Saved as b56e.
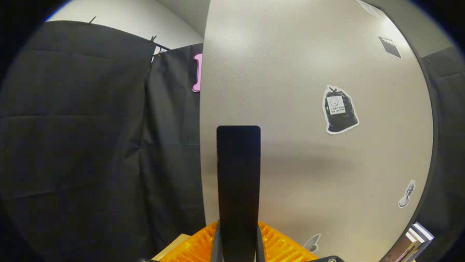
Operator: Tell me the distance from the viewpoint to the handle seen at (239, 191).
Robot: About 115 millimeters from the camera.
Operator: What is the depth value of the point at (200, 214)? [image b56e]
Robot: 842 millimeters.
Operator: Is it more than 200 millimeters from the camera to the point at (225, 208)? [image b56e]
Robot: nope
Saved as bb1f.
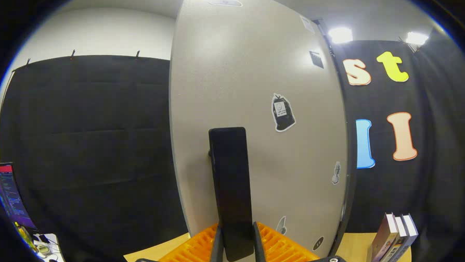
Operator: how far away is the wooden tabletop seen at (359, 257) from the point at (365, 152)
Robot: Close to 587 millimeters.
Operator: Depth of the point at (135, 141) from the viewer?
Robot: I'd estimate 937 millimeters.
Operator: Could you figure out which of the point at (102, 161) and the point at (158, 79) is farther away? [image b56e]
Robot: The point at (158, 79), it's more distant.
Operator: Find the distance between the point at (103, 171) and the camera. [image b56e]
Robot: I'd say 705 millimeters.
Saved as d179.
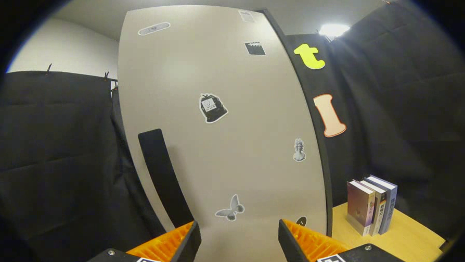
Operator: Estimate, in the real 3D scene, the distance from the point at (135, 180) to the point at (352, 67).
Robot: roughly 1509 millimeters
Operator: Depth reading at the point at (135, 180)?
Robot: Looks like 822 millimeters.
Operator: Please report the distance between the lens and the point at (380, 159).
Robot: Approximately 690 millimeters.
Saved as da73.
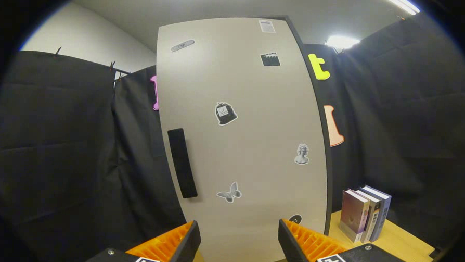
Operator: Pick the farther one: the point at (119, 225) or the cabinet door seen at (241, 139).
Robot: The point at (119, 225) lies farther out.
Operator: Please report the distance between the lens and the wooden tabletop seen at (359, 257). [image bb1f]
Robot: Approximately 303 millimeters.
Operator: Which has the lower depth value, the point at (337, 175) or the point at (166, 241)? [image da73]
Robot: Going with the point at (166, 241).
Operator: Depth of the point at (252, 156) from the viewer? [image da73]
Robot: Estimated at 285 millimeters.
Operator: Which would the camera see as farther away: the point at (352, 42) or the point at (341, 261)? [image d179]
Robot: The point at (352, 42) is deeper.
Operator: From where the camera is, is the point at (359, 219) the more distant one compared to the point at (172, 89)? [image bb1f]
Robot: yep
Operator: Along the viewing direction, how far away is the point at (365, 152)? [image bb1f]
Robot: About 676 millimeters from the camera.
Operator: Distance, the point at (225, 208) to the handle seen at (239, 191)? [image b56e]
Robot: Just about 19 millimeters.
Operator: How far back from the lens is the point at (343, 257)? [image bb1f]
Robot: Depth: 342 millimeters.
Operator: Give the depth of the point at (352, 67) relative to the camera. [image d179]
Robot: Estimated at 806 millimeters.
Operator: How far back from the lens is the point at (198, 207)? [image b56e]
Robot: It's about 851 millimeters away.
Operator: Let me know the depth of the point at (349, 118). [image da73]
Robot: 886 millimeters.
